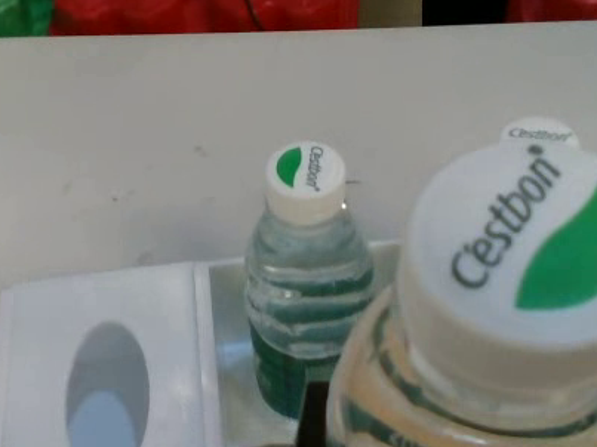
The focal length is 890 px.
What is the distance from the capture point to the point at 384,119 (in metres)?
0.642

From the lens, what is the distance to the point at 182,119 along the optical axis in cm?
65.2

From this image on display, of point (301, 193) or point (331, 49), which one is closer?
point (301, 193)

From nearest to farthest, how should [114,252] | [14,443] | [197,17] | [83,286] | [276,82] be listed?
1. [14,443]
2. [83,286]
3. [114,252]
4. [276,82]
5. [197,17]

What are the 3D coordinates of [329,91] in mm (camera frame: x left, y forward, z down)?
(-23, 665, -97)

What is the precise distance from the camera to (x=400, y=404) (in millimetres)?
138

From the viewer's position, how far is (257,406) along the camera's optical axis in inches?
19.09

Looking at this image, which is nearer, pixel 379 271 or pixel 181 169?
pixel 379 271

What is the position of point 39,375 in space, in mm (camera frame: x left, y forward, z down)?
(123, 423, 72)

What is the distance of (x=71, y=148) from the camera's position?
638 mm

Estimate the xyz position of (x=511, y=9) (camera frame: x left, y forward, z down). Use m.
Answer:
(-0.210, 0.905, -0.211)

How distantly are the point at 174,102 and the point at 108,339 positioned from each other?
25.9 centimetres

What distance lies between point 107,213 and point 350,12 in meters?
0.378

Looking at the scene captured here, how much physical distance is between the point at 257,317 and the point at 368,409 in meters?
0.254

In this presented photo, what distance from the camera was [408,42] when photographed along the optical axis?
0.695 metres

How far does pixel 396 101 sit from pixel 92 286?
28.9 centimetres

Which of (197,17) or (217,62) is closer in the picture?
(217,62)

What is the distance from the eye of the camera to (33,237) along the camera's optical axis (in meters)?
0.585

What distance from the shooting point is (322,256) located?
36.6cm

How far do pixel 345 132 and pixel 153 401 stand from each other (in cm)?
28.5

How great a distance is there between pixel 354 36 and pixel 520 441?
1.974 ft

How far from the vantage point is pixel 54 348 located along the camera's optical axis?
43.3cm

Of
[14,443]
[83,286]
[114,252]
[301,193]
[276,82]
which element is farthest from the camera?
[276,82]
